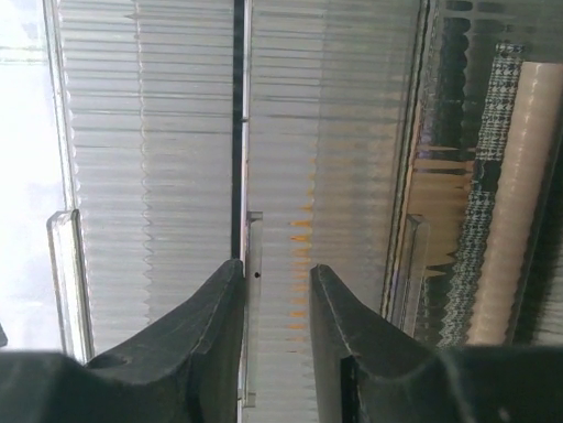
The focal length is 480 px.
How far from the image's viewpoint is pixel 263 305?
0.484ft

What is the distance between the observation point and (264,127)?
0.438 feet

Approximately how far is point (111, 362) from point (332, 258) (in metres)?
0.085

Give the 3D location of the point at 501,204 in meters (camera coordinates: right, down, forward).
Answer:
(0.069, -0.002, 0.148)

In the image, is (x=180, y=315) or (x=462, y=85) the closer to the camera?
(x=180, y=315)

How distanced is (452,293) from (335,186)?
0.055 meters

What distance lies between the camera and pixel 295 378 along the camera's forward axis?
0.157 metres

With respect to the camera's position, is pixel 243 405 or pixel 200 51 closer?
pixel 200 51

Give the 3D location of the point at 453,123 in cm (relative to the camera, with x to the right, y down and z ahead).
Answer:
(5.0, -2.5, 13.8)

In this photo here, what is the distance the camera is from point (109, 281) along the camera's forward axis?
0.468 feet

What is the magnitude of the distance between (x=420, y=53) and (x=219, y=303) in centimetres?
8.6

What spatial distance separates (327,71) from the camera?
0.425 feet

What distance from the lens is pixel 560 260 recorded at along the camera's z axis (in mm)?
159

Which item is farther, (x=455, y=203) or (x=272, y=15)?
(x=455, y=203)

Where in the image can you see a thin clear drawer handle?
(252,238)

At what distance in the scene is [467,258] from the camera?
0.503 ft

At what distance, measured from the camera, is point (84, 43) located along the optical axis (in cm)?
12.5

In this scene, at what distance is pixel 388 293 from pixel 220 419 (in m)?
0.073
